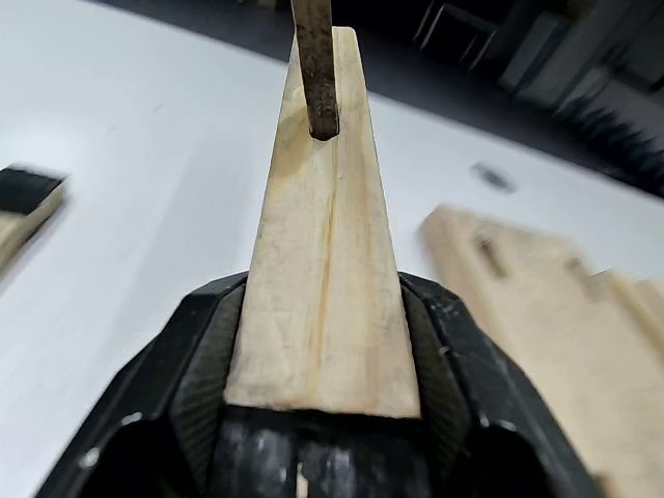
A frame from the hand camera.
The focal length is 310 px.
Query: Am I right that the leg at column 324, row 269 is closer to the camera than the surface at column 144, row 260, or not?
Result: yep
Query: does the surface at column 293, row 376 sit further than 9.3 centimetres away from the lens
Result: nope
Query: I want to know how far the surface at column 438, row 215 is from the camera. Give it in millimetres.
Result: 260 millimetres
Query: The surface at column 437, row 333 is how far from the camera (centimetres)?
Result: 6.3 centimetres
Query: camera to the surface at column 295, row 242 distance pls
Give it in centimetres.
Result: 8.9 centimetres
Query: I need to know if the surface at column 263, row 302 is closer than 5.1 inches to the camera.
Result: yep
